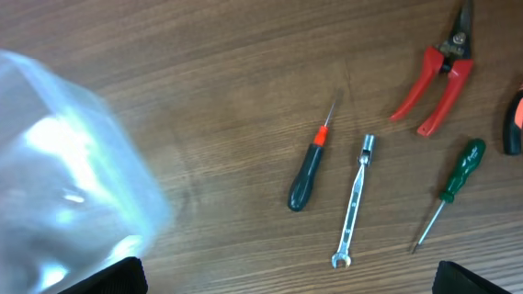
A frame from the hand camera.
Please indicate whether the gripper jaws are to the right or left of the wrench @ <341, 255> in the image.
left
Across the image, toward the wrench @ <341, 255>, which way does the green-handled screwdriver @ <470, 157> need to go? Left or right?
left
On screen, relative to the green-handled screwdriver @ <470, 157>, is the wrench @ <341, 255> up or down?
down
Picture the gripper moving 50 cm forward the way it points: would its fingertips end up past the green-handled screwdriver @ <470, 157>? True or false?
true
